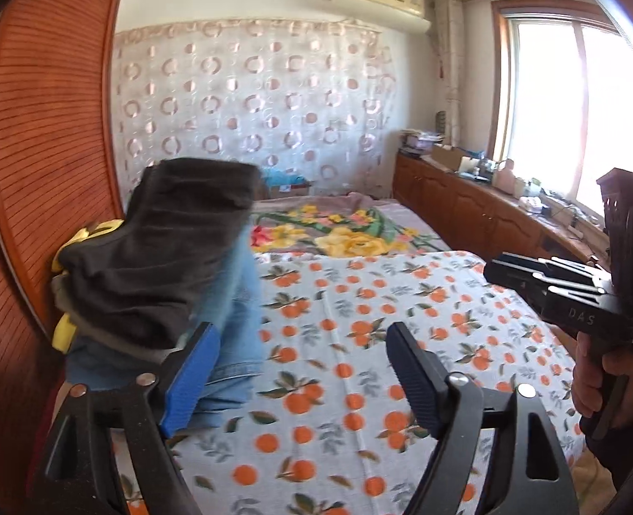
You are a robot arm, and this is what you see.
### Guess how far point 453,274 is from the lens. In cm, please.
41.0 centimeters

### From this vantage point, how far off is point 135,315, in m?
0.115 meters

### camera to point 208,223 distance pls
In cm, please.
20.0 centimeters

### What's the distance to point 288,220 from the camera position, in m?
1.097 meters

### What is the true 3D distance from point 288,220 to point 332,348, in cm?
87.9 centimeters

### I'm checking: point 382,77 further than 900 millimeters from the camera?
yes

